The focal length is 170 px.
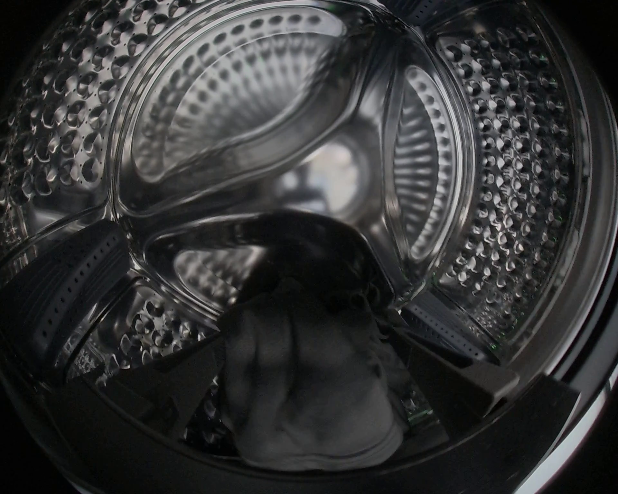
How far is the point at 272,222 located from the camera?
0.516 feet

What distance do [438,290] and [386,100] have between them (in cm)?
29.4

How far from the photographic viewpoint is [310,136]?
5.05 inches

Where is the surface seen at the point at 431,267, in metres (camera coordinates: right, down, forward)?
(0.215, 0.037, 0.252)

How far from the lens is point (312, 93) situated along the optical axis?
115 millimetres

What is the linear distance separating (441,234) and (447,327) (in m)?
0.153

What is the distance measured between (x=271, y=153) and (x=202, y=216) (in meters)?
0.094

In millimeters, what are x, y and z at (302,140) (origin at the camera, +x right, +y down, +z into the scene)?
(-5, -91, 129)

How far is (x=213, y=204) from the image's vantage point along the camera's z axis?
0.149 m

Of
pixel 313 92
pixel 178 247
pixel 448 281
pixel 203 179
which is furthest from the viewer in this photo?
pixel 448 281

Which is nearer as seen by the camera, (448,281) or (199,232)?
(199,232)

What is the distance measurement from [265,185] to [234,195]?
32 mm

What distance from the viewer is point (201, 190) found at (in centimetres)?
14.2

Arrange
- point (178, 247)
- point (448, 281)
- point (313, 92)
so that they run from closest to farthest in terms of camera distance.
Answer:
1. point (313, 92)
2. point (178, 247)
3. point (448, 281)

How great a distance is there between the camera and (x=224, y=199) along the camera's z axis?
0.485 feet

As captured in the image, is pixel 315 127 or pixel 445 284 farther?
pixel 445 284

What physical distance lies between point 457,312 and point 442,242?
120mm

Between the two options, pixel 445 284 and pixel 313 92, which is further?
pixel 445 284

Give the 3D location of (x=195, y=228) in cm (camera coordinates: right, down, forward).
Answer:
(-12.0, -1.9, 15.8)

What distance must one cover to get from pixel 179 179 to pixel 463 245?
1.318 feet

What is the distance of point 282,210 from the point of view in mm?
152

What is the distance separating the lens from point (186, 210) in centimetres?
14.9

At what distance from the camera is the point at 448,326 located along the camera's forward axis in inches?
7.05
